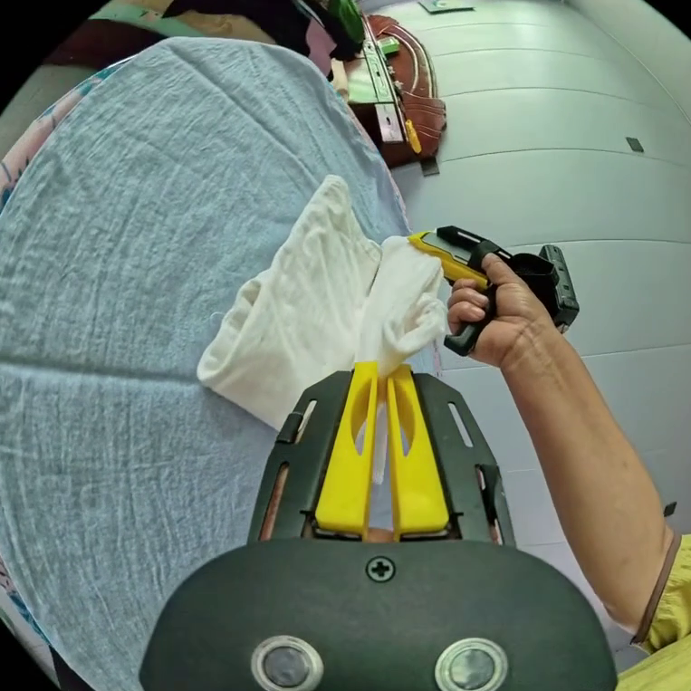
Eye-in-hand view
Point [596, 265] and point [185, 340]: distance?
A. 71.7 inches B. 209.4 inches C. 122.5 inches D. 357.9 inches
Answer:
A.
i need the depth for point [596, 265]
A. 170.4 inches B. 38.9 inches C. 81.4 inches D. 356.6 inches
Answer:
B.
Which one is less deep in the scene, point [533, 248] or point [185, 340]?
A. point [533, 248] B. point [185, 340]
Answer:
B.
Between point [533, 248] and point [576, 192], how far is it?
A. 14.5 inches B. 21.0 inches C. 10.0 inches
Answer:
B.
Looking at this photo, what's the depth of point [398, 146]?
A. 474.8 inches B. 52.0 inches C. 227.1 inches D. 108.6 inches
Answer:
B.
